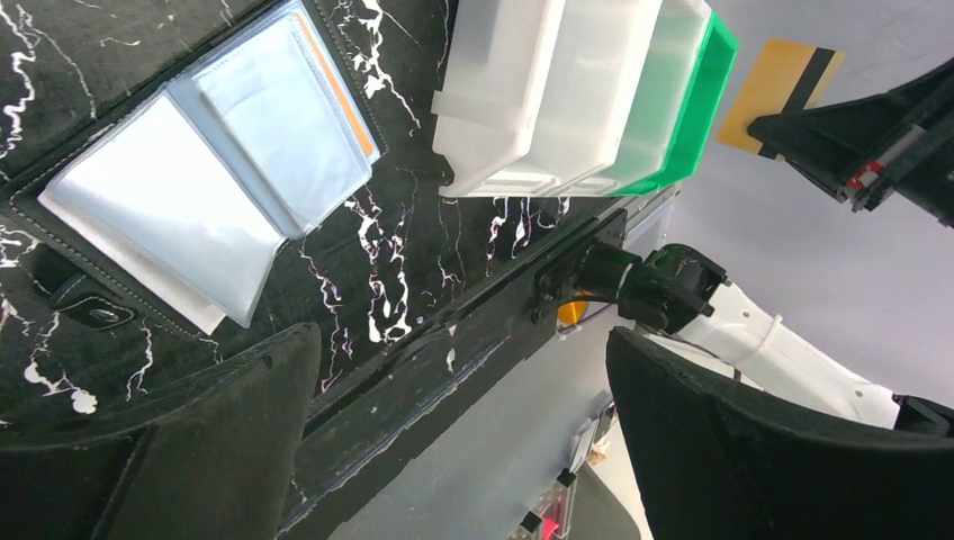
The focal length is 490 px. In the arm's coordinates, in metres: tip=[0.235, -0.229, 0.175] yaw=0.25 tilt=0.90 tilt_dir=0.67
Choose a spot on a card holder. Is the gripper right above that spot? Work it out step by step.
Card holder: at (213, 171)
Spot straight below the gripper: (231, 206)
Gap right in the picture ≈ -0.003 m
Gap up in the picture ≈ 0.018 m
Picture right, in the arm's axes = (cos(yaw), sin(yaw)) = (cos(0.25), sin(0.25)) = (0.969, 0.247)
Picture up, in the arm's axes = (-sin(yaw), cos(yaw)) = (-0.247, 0.969)
Move = gap right × picture right + gap up × picture up = -0.003 × (0.969, 0.247) + 0.018 × (-0.247, 0.969) = (-0.007, 0.017) m
Target = tip + move = (0.235, -0.229) + (-0.007, 0.017) = (0.228, -0.212) m
Length of the move = √((-0.007)² + 0.017²) = 0.018 m
Lined up (within 0.02 m)? 0.018 < 0.02, so yes
